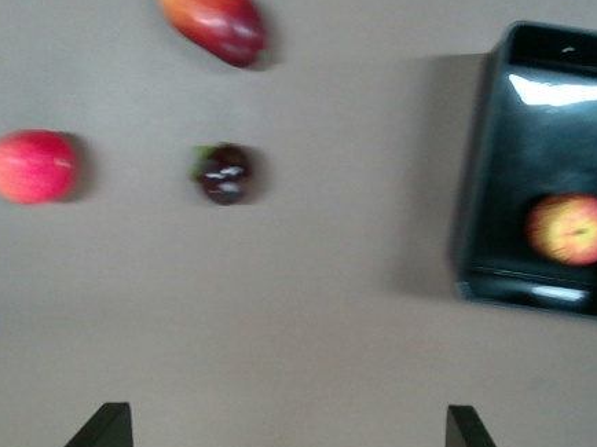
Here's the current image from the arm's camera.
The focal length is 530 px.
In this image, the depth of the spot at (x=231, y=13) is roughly nineteen inches.
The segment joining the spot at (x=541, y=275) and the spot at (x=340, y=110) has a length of eleven inches.
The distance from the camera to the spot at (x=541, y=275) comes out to twenty-two inches.
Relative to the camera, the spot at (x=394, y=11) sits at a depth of twenty-one inches.
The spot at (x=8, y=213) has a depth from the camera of twenty-four inches.
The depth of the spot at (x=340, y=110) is twenty-two inches.
